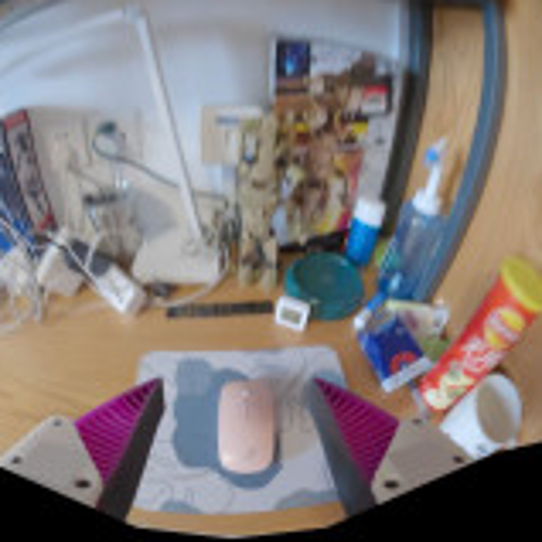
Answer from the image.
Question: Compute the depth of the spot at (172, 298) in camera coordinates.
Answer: It's about 0.434m away.

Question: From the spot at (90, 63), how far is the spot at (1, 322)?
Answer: It comes to 0.462m.

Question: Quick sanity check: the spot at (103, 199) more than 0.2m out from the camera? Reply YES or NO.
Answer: YES

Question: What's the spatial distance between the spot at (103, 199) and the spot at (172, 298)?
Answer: Just about 0.194m.

